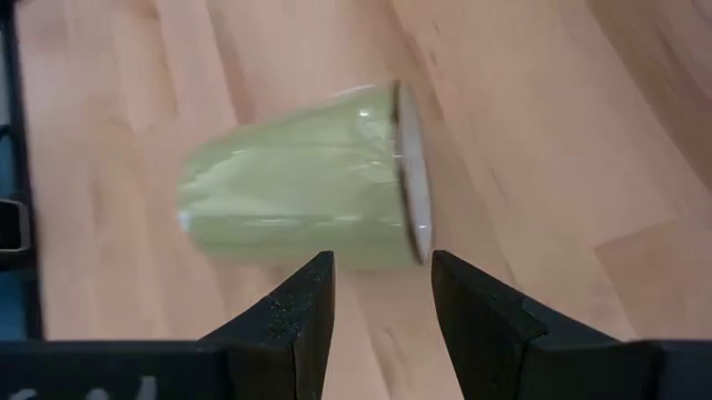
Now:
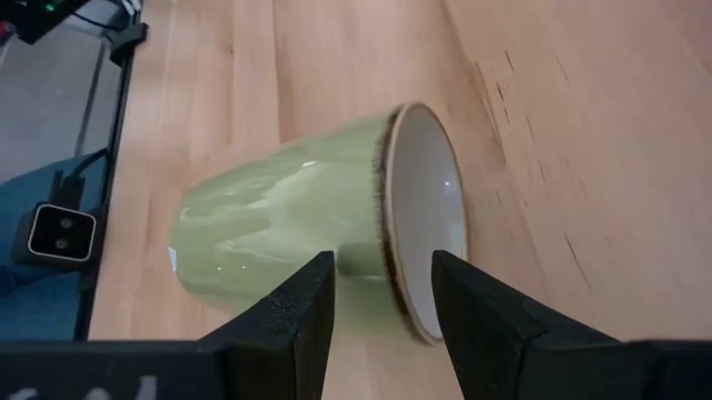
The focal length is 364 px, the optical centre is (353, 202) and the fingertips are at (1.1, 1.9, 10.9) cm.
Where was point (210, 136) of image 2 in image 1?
[150, 104]
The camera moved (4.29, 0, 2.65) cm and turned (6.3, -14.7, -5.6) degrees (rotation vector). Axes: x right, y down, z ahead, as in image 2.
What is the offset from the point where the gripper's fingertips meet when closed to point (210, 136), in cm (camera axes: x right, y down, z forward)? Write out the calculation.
Same point in image 1: (150, 104)
Lens distortion: small
With the camera's turn undone = (150, 104) rotated by (-6.3, 14.7, 5.6) degrees = (269, 140)
Shift in x = 269 - 210 = 59 px
Pixels from centre = 269 - 353 = -84 px
Depth = (focal length × move right - pixels from centre × move ahead) / shift = (364 × 4.29 - (-84) × 2.65) / 59 = (1561.56 - (-222.6)) / 59 = 1784.16 / 59 = 30.2 cm
Right of the camera = (x - centre x) × depth / focal length = (210 - 353) × 30.2 / 364 = -11.9 cm
Down from the camera = (y - centre y) × depth / focal length = (136 - 202) × 30.2 / 364 = -5.5 cm
From the fingertips = (right, down, depth) - fingertips = (-11.9, -5.5, 30.2) - (1.1, 1.9, 10.9) = (-13.0, -7.4, 19.3) cm
Between the fingers? no
